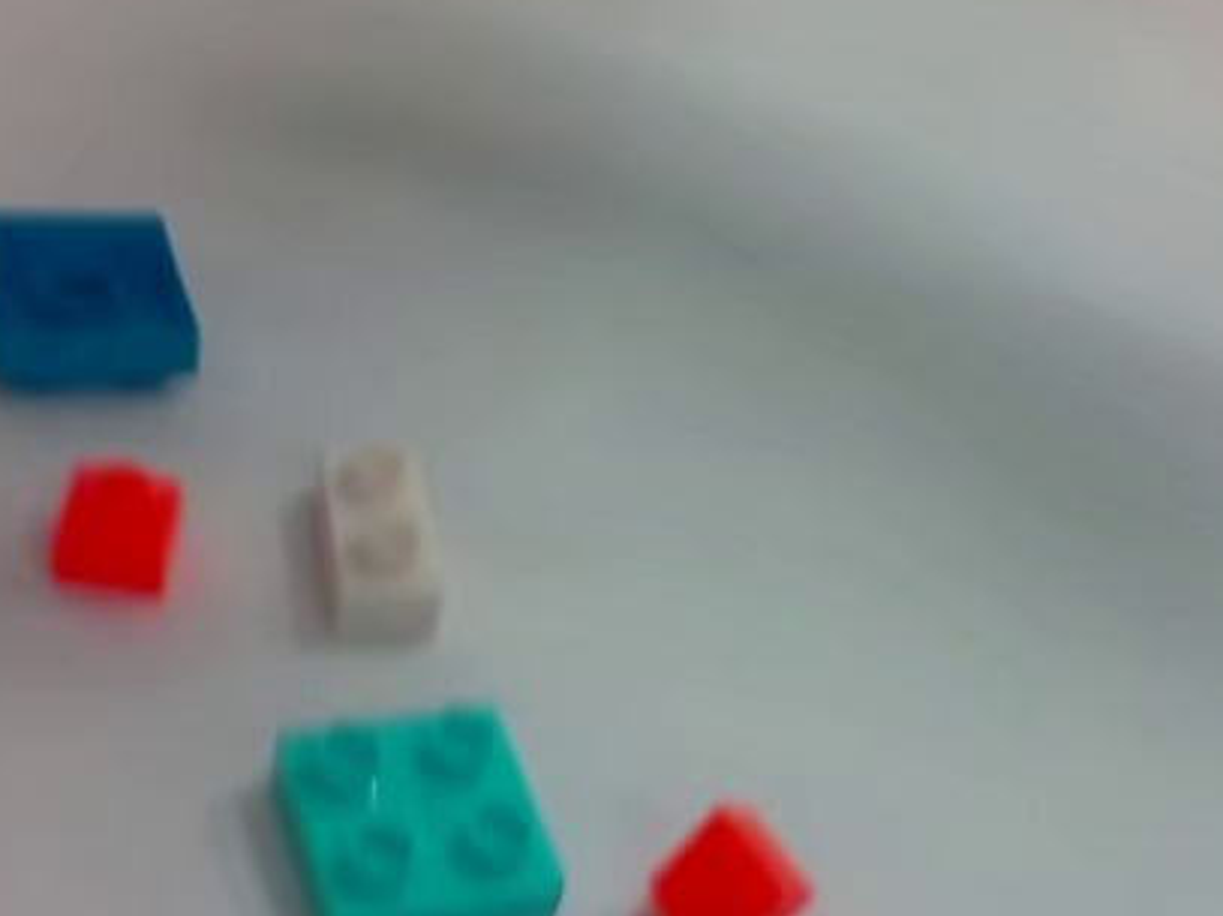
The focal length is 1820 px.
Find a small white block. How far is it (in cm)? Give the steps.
Pixel: (380, 539)
Edge pixels: (321, 551), (435, 537)
Size in pixels = √((435 − 321)² + (551 − 537)²) = 115 px
True size ≈ 1.7 cm
Depth = focal length × true size ÷ size in pixels = 1820 × 1.7 ÷ 115 = 26.9 cm
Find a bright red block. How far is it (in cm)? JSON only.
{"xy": [728, 887], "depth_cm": 24.3}
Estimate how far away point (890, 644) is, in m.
0.300
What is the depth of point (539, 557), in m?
0.295
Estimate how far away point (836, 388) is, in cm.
34.6
